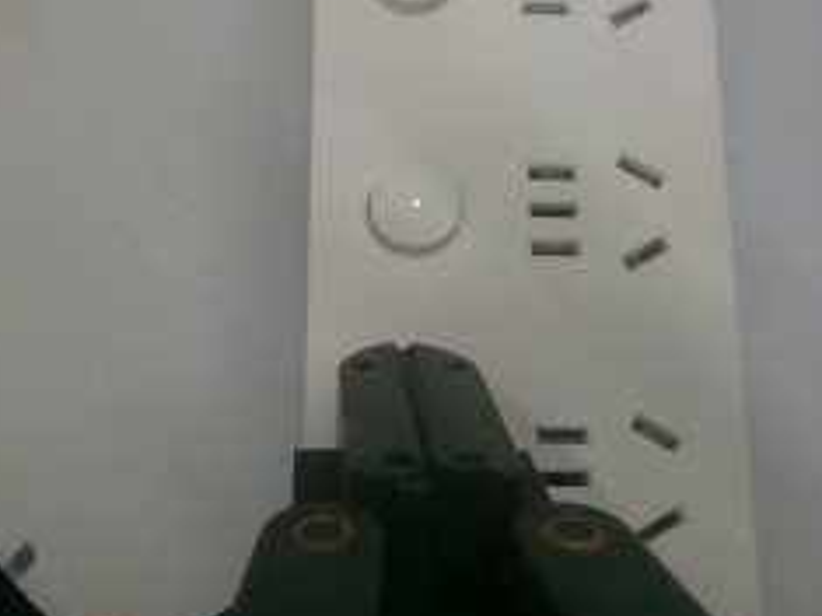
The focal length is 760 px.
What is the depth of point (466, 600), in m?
0.074
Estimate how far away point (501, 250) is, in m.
0.119
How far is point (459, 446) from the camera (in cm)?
7.5
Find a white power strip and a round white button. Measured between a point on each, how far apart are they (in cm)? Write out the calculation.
White power strip: pixel (519, 201), depth ≈ 12.0 cm
Round white button: pixel (417, 197), depth ≈ 11.9 cm
Difference in the image plane ≈ 1.6 cm
Depth difference = 12.0 − 11.9 = 0.1 cm
Total distance = √(difference in the image plane² + depth difference²) = √(1.6² + 0.1²) = 1.6 cm
